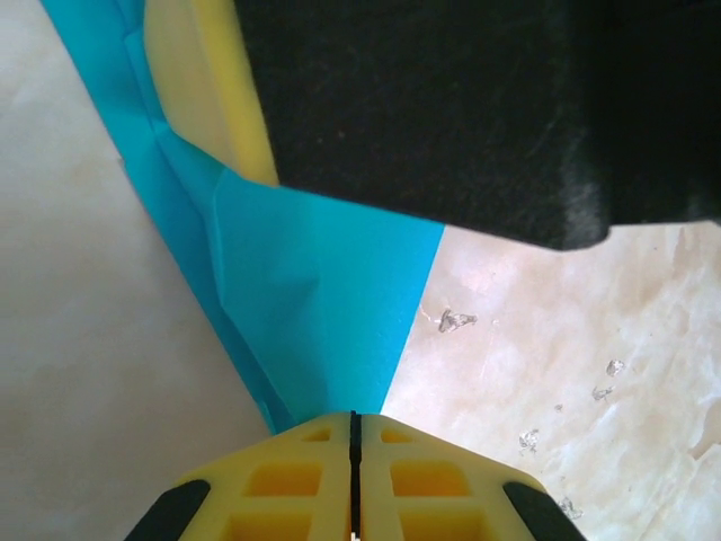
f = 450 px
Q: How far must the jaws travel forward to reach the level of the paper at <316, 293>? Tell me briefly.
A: Roughly 15 mm.
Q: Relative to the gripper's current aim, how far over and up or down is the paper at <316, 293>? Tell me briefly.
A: Move 9 mm left and 26 mm up.
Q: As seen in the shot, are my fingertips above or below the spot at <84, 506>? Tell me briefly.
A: The fingertips appear above the spot at <84, 506> in the shot.
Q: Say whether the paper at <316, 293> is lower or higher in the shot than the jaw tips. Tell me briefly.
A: In the shot, the paper at <316, 293> appears higher than the jaw tips.
